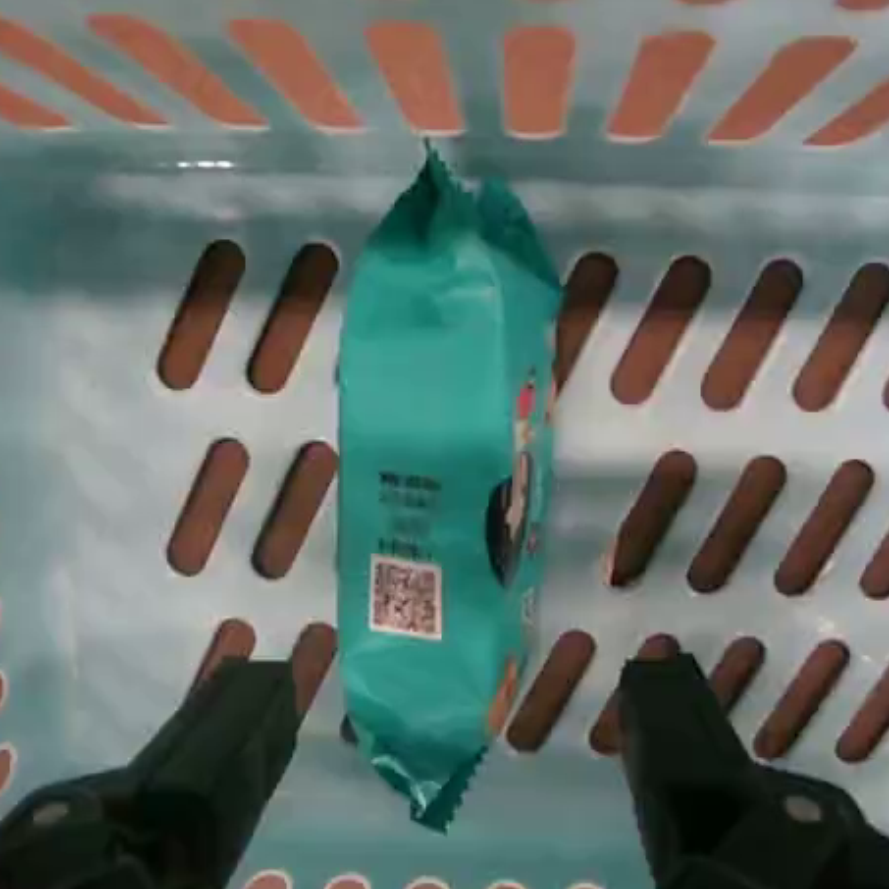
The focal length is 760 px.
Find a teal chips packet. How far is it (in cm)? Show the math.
Pixel: (446, 489)
Opposite edges: (420, 824), (458, 177)
Size in pixels = sqrt((458 - 420)^2 + (824 - 177)^2) = 648 px
Actual size ≈ 12.2 cm
Depth = focal length * actual size / size in pixels = 760 * 12.2 / 648 = 14.3 cm
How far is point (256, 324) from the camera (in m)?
0.180
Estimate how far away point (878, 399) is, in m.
0.180
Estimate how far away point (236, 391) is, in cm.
18.3
